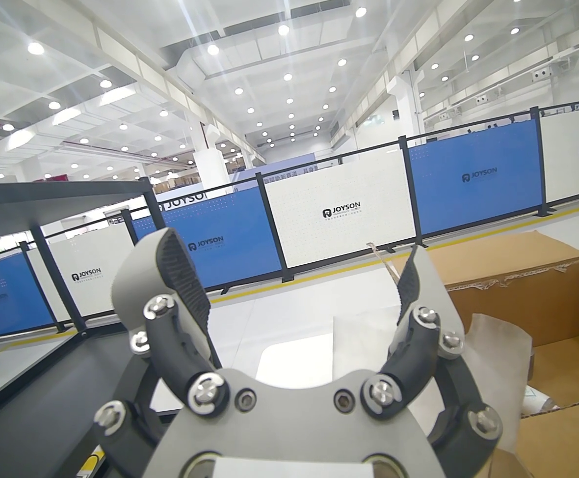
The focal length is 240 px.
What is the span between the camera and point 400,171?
7.603 ft

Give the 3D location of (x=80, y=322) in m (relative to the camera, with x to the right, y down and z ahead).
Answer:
(-0.615, 0.245, 0.672)

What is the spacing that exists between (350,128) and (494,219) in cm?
798.4

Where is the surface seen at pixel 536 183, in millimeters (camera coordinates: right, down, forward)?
(2721, -606, 2320)

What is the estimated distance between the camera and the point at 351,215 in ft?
7.990

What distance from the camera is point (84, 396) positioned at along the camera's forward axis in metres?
0.398

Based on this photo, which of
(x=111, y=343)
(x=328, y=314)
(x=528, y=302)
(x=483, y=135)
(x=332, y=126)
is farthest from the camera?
(x=332, y=126)

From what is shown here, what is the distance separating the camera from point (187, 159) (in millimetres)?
9318

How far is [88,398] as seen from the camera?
0.388 m

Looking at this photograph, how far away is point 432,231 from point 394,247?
1.421ft

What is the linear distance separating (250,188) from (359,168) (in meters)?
1.125

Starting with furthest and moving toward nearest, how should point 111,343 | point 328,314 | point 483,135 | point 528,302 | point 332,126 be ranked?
point 332,126
point 483,135
point 328,314
point 111,343
point 528,302

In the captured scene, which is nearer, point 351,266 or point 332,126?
point 351,266

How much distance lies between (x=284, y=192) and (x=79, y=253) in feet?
7.726

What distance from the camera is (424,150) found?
226.9cm

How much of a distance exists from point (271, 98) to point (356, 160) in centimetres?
798.0

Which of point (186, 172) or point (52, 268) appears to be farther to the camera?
point (186, 172)

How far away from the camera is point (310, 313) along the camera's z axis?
6.040ft

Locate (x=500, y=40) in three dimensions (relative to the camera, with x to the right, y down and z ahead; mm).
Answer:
(5977, -5668, 5669)

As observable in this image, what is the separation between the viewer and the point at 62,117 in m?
6.230

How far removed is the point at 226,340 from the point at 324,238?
4.474 ft

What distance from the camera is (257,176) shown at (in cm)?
237.9
